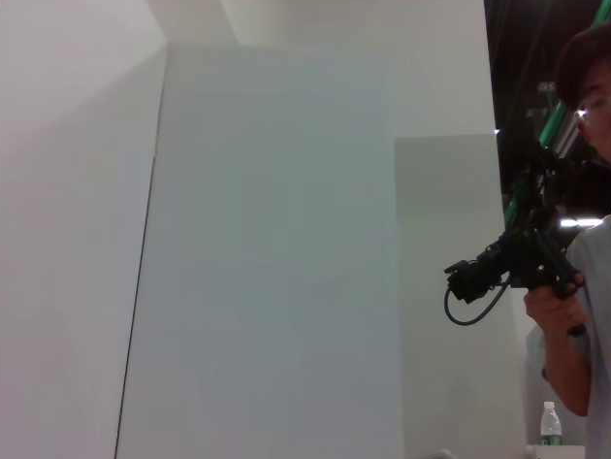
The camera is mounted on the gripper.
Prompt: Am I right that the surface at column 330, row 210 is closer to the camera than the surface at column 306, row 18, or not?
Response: yep

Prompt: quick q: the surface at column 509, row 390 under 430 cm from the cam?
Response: yep

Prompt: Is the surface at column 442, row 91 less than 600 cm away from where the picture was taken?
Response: yep

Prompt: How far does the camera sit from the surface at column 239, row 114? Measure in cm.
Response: About 99.3 cm.

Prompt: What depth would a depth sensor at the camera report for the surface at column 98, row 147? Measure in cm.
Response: Its depth is about 79.1 cm.

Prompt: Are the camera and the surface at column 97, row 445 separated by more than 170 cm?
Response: nope

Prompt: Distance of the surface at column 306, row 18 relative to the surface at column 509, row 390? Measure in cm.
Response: My estimate is 160.0 cm.

